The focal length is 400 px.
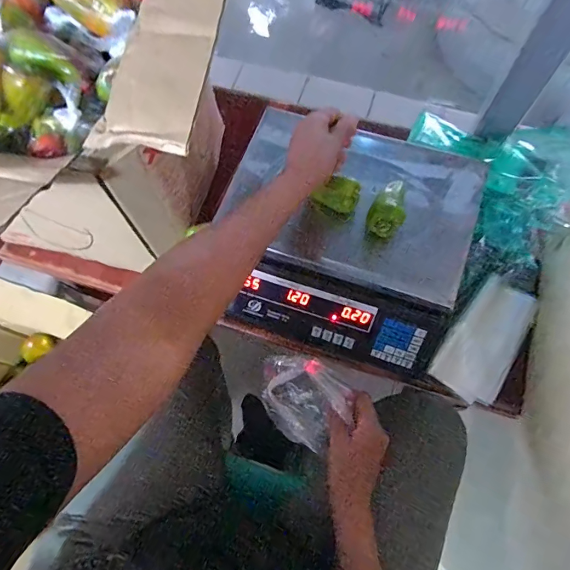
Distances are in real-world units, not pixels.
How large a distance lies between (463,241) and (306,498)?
1.230 feet

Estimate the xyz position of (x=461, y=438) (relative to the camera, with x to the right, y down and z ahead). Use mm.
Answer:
(232, 202, 529)

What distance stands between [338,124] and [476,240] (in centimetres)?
30.1

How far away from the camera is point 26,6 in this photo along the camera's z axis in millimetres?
490

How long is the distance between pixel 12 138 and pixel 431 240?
514 mm

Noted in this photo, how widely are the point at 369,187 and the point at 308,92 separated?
793 mm

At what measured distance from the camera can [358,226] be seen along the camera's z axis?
544 mm

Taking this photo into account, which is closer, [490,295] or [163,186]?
[163,186]

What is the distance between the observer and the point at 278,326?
23.33 inches

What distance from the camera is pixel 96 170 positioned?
411 millimetres

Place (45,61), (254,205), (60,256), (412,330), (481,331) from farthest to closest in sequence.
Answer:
(60,256), (481,331), (412,330), (45,61), (254,205)

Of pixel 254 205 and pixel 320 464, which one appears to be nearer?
pixel 254 205

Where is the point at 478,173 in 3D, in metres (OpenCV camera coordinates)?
(0.273, -0.157, 0.576)

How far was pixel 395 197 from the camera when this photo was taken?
21.03 inches

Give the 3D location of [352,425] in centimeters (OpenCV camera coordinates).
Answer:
(7.8, 16.3, 46.7)

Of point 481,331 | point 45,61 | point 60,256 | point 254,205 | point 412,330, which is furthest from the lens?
point 60,256

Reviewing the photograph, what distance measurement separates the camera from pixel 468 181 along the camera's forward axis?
573mm

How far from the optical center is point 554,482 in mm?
445

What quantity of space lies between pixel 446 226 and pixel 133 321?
43.2 cm

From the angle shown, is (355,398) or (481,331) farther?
(481,331)

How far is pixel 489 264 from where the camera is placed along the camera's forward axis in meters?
0.625

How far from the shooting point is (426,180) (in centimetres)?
57.5

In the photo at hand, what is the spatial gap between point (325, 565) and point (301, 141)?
0.445m
